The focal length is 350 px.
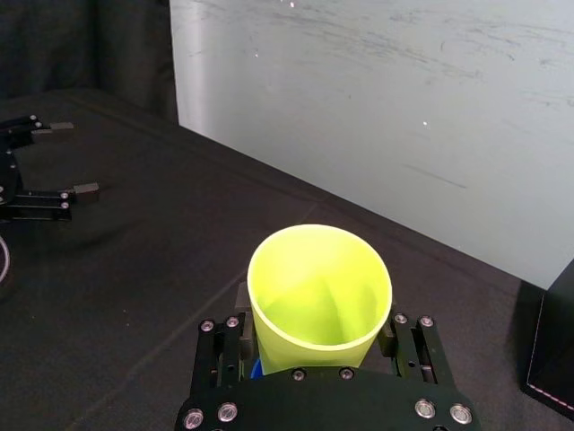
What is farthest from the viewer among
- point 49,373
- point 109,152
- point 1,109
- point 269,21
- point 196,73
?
point 196,73

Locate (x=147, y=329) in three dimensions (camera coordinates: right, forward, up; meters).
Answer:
(-0.122, 0.300, -0.092)

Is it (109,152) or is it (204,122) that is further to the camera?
(204,122)

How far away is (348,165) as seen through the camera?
0.770 m

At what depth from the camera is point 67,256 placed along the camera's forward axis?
1.164 ft

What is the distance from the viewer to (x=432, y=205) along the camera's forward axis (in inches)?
27.30

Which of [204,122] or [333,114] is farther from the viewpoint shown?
[204,122]

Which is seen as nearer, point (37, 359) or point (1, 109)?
point (37, 359)

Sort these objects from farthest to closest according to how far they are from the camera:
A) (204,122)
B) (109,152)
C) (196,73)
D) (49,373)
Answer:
(204,122) → (196,73) → (109,152) → (49,373)

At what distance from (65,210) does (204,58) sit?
0.725m

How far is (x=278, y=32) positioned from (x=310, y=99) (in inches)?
5.87

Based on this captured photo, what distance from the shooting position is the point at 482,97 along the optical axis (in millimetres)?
561

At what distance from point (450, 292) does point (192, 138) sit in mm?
447

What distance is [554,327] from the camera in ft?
0.963

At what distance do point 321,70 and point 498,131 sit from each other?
346 mm

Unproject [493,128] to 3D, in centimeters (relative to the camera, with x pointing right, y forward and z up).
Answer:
(33.1, 57.2, 15.1)

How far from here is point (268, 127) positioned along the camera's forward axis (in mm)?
860

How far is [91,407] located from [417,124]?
0.624 meters

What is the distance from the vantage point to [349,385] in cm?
11.8

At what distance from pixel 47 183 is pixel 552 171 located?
0.729m

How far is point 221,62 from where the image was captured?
0.857m

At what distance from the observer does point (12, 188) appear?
0.878 feet

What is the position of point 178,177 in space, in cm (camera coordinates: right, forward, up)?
(-15.5, 48.9, 6.1)
